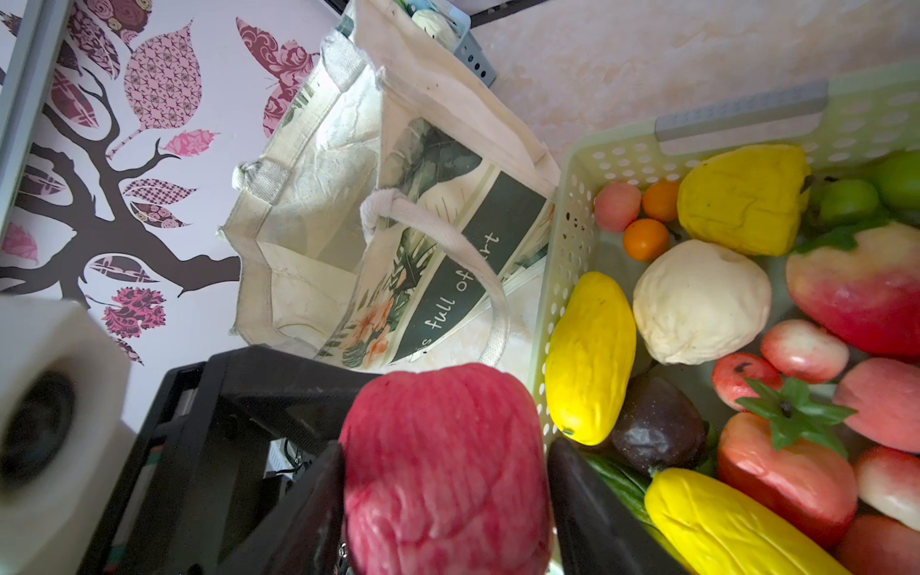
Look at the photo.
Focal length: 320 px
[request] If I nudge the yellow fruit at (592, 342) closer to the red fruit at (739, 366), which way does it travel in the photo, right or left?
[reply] right
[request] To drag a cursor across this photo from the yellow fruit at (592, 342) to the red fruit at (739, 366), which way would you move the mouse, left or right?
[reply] right
